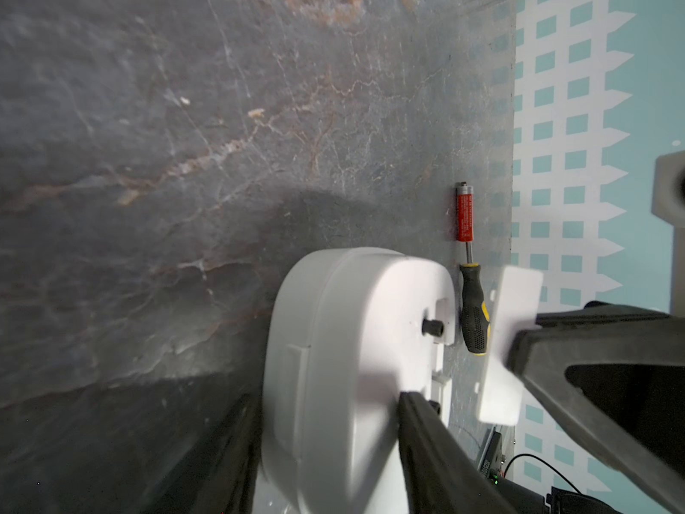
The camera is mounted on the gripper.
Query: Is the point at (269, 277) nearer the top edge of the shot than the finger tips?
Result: Yes.
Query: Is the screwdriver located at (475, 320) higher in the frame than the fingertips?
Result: Yes.
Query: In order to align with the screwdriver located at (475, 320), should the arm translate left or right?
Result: Right.
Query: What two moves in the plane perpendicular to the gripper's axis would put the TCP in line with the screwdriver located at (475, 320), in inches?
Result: 5.7 inches right, 3.6 inches down.
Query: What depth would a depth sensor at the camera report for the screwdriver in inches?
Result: 10.8 inches.
